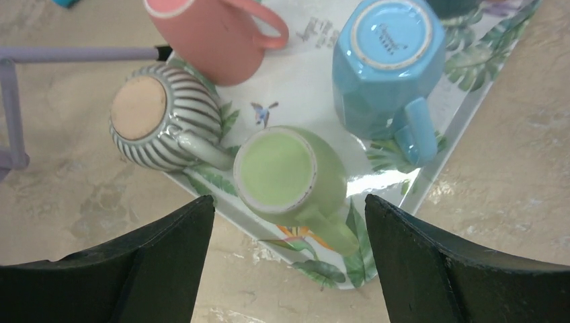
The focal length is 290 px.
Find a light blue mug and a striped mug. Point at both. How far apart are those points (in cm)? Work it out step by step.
Light blue mug: at (388, 56), depth ~ 17.3 cm
Striped mug: at (165, 108), depth ~ 24.7 cm
Gap across the image ~ 16.6 cm
Depth gap = 24.7 - 17.3 = 7.4 cm
Straight-line distance = sqrt(gap across the image**2 + depth gap**2) = sqrt(16.6**2 + 7.4**2) = 18.2 cm
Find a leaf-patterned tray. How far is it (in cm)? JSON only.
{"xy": [286, 93], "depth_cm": 30.4}
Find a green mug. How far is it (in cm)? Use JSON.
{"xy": [290, 173], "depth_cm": 18.7}
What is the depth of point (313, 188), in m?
0.183
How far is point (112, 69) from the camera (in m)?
0.374
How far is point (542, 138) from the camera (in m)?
0.249
